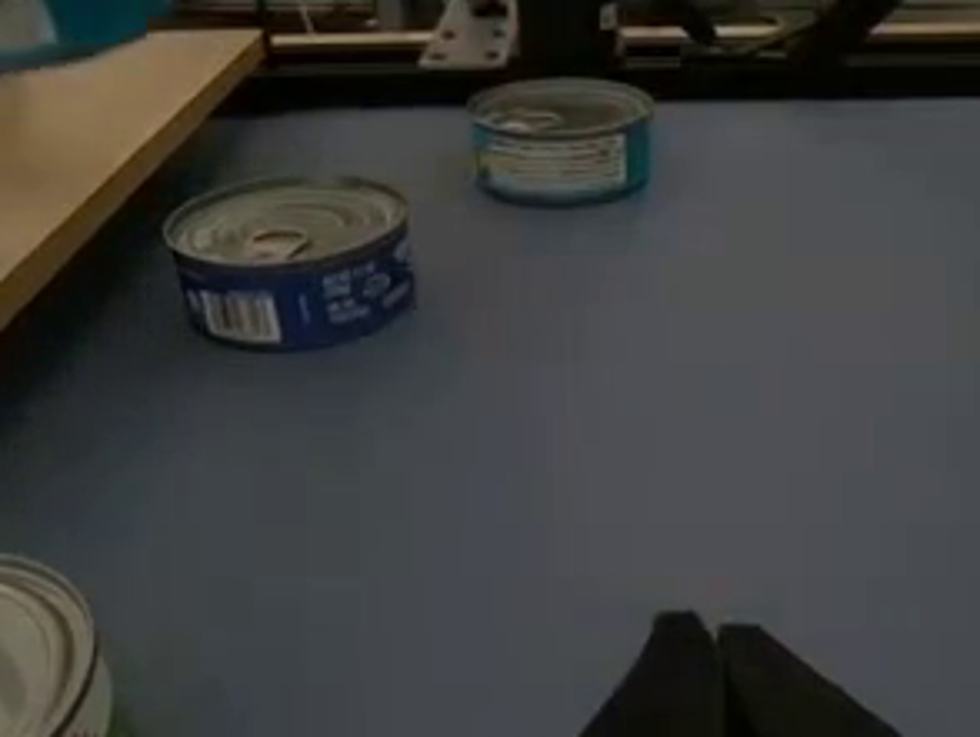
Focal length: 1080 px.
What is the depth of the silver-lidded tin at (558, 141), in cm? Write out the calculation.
True size ≈ 7.7 cm
Edge pixels: (475, 141), (648, 141)
Apparent size = 648 - 475 = 173 px
Distance = focal length * true size / apparent size = 1080 * 7.7 / 173 = 48.1 cm
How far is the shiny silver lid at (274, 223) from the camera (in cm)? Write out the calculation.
True size ≈ 8.5 cm
Edge pixels: (168, 223), (401, 223)
Apparent size = 401 - 168 = 233 px
Distance = focal length * true size / apparent size = 1080 * 8.5 / 233 = 39.4 cm
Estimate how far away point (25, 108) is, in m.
0.463
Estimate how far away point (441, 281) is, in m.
0.415
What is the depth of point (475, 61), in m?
0.611
